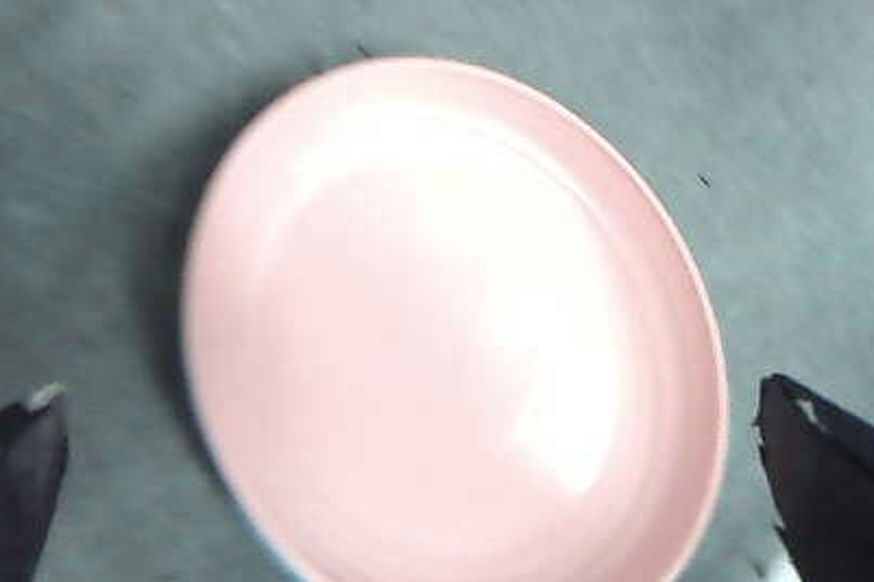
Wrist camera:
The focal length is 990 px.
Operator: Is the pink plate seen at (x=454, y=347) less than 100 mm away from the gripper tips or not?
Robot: Nope.
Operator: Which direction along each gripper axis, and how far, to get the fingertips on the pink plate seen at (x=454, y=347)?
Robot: Right: 13 mm, down: 114 mm and forward: 209 mm.
